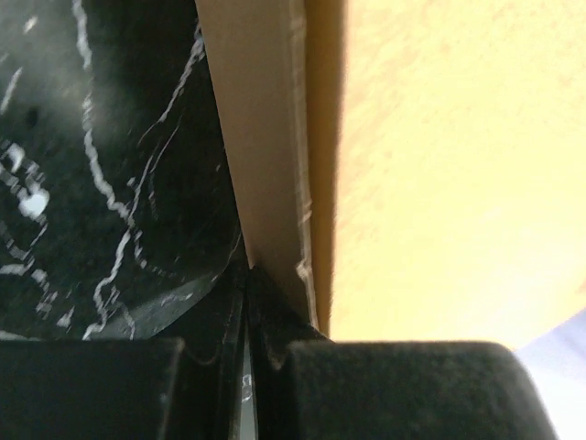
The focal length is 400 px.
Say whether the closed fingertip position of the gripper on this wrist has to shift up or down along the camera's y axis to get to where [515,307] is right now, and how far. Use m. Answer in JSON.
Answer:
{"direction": "down", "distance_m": 0.024}

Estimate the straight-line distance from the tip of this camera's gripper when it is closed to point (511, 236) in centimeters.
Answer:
10.1

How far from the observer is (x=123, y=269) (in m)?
0.12

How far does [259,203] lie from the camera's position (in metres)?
0.11

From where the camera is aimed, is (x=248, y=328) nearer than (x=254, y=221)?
Yes

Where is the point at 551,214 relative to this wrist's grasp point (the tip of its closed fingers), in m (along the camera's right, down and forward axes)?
(0.118, -0.021, 0.016)

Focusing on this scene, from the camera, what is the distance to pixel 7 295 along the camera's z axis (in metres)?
0.10

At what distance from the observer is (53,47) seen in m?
0.07

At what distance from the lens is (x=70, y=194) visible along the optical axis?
0.09 metres

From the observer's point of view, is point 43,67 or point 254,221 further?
point 254,221

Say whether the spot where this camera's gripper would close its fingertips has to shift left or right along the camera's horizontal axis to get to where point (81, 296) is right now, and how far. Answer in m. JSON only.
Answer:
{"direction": "left", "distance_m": 0.045}

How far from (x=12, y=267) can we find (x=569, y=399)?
0.82 meters

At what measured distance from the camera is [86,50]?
0.263 ft

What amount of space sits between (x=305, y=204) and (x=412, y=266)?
2.12 inches

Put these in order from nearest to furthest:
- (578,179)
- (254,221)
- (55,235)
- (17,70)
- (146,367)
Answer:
1. (146,367)
2. (17,70)
3. (55,235)
4. (254,221)
5. (578,179)

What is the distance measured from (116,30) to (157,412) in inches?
3.23

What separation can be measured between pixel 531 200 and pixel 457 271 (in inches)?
1.40

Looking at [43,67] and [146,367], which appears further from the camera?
[43,67]

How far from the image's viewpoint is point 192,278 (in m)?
0.14

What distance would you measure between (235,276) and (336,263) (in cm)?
3.4

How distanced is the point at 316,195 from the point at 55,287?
76 mm

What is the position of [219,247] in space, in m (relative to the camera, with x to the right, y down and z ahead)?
(-0.028, 0.010, 0.146)

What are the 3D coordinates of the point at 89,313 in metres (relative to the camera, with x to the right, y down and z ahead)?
(-0.064, 0.029, 0.117)

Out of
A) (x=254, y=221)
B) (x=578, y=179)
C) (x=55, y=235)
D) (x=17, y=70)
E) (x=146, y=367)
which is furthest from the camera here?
(x=578, y=179)

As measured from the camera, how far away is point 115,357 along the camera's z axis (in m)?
0.03

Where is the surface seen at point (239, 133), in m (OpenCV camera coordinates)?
(-0.014, -0.022, 0.100)

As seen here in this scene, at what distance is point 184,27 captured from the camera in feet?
0.31
